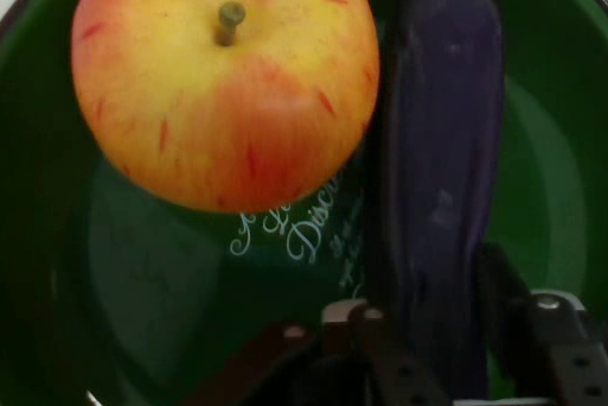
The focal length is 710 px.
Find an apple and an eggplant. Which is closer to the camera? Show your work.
Apple: pixel (224, 64), depth ~ 17.0 cm
Eggplant: pixel (439, 135), depth ~ 19.9 cm
Compare the depths: 17.0 < 19.9
Closer: apple
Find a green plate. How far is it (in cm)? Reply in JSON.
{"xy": [603, 219], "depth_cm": 23.5}
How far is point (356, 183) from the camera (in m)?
0.236
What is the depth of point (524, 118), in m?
0.247
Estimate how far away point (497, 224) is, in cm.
24.4
